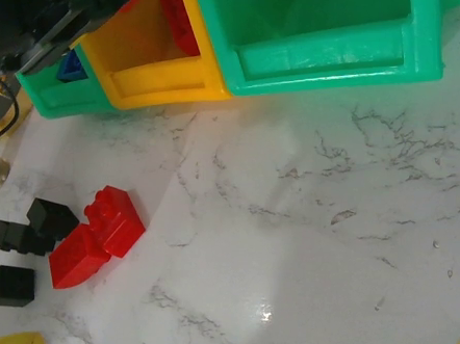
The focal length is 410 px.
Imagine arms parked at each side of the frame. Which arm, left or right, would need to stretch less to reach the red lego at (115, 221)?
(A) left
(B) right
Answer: A
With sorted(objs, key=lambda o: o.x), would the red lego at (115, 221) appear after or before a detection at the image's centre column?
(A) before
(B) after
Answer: A
